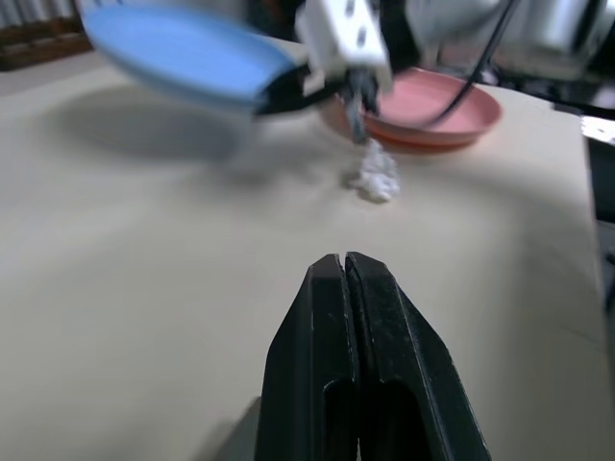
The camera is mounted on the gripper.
Am I right that the spot at (34, 63) is closer to the camera than the spot at (523, 299), or not? Write 1 for yes and 0 for no. 0
distance from camera to the spot at (464, 135), in m? Tell me briefly. Somewhere near 0.386 m.
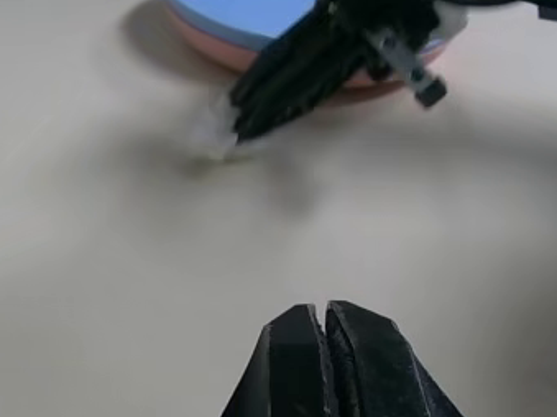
Am I right that the spot at (286, 48) is closer to the camera than the spot at (487, 348), or not? Write 1 for yes and 0 for no. 0
distance from camera to the spot at (84, 235), in m? Tell me briefly. Somewhere near 0.268 m.
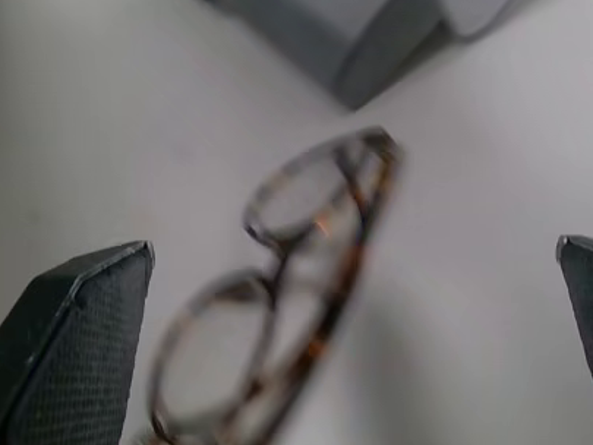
distance from camera to the spot at (237, 385), in m? Tell me briefly. Somewhere near 0.169 m.
